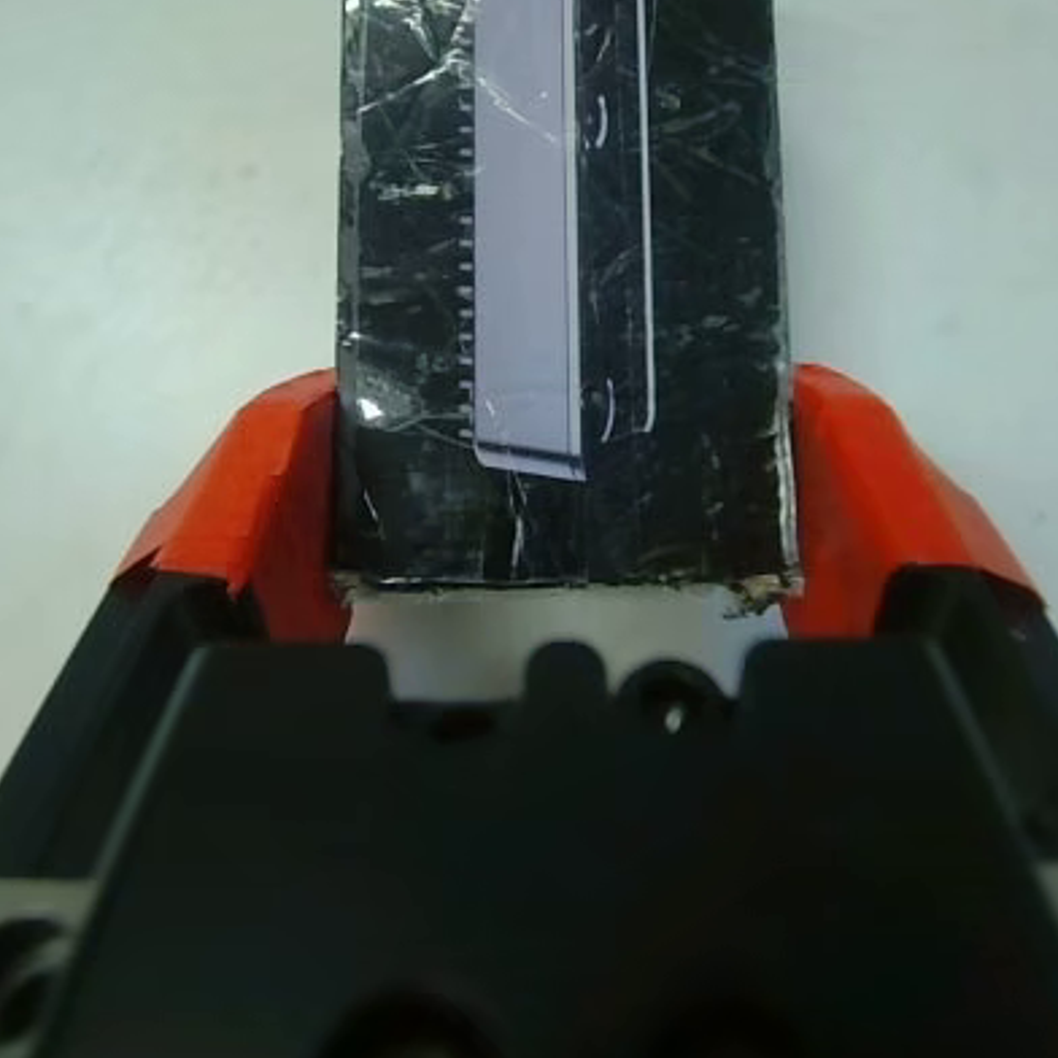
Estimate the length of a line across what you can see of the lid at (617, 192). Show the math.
True size: about 5.8 cm
Edges: (344, 192), (778, 192)
Size in the image = 778 - 344 = 434 px
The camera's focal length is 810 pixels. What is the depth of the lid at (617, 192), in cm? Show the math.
Distance from the camera = focal length * true size / size in the image = 810 * 5.8 / 434 = 10.8 cm
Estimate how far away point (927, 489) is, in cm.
8.9
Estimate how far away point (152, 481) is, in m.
0.130
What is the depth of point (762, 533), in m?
0.102
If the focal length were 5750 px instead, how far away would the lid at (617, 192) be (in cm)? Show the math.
Distance from the camera = focal length * true size / size in the image = 5750 * 5.8 / 434 = 76.8 cm
